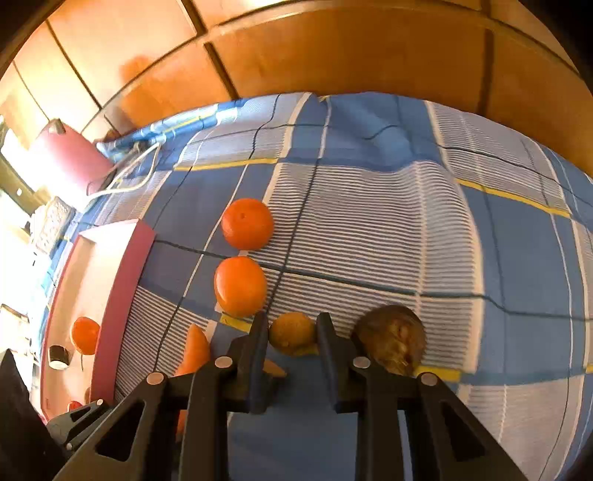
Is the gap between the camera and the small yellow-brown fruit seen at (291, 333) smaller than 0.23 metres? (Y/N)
Y
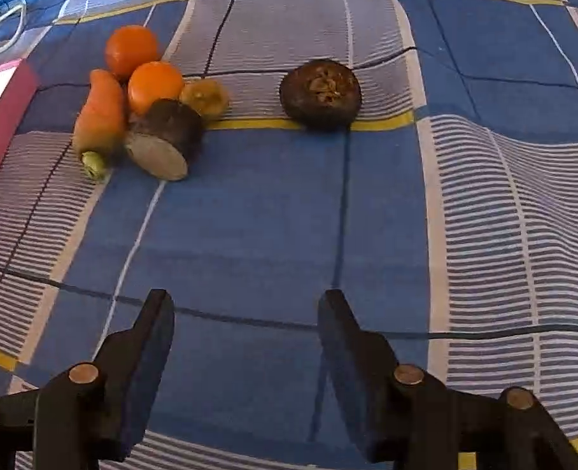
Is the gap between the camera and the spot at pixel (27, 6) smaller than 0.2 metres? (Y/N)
N
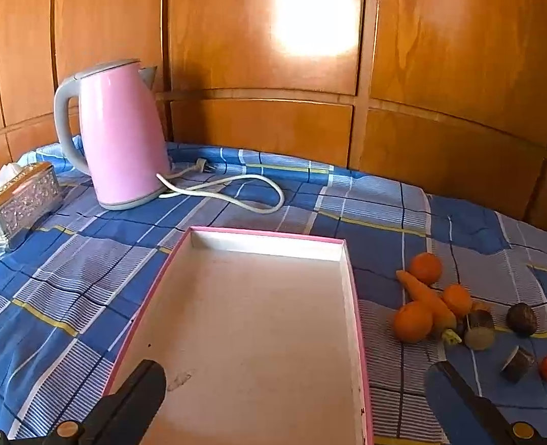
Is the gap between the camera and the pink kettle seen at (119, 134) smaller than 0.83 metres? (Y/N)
Y
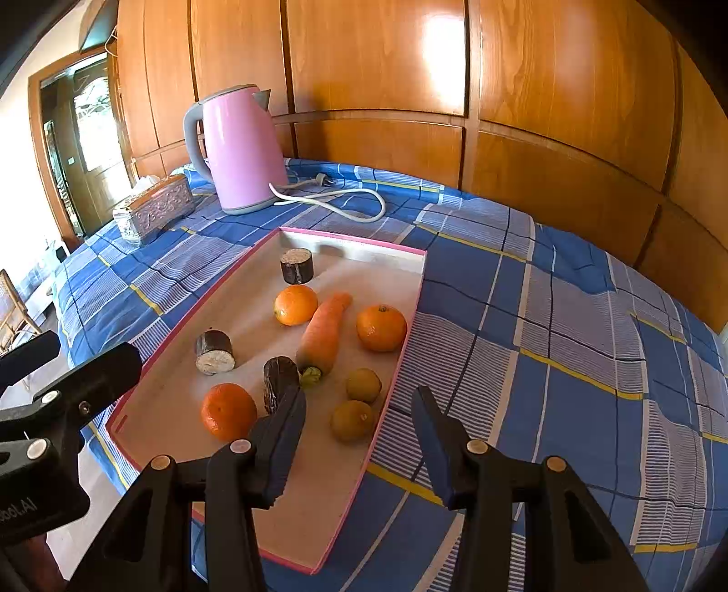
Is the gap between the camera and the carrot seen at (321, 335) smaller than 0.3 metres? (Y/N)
Y
